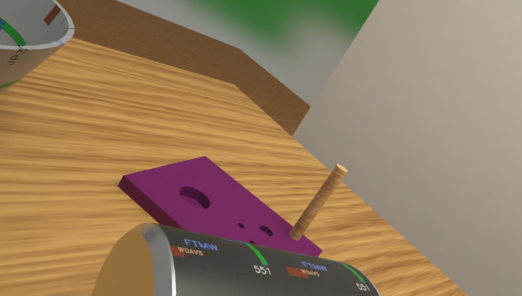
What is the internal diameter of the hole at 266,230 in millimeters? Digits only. 12
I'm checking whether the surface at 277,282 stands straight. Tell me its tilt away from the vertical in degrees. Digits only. 81
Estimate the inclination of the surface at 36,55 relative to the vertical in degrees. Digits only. 23
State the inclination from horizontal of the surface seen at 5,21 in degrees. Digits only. 64
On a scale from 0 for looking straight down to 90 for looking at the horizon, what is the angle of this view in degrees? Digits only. 71
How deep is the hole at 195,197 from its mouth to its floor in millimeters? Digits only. 8
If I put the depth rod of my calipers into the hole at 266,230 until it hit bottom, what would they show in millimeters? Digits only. 4
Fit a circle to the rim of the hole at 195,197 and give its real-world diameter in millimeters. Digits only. 25
